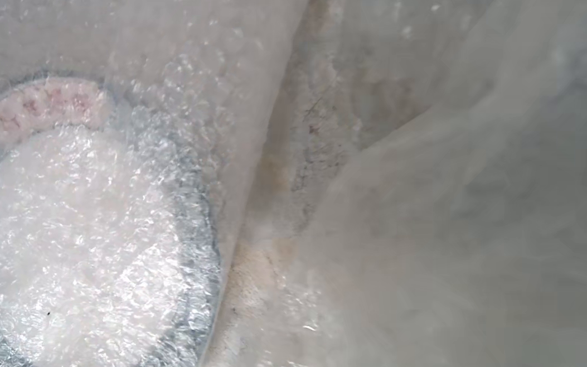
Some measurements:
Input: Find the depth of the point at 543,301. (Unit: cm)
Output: 18.8 cm.
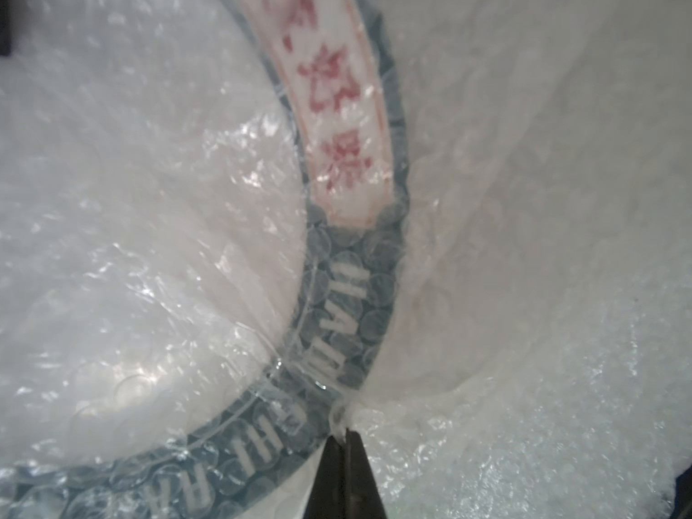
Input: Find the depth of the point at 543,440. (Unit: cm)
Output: 14.9 cm.
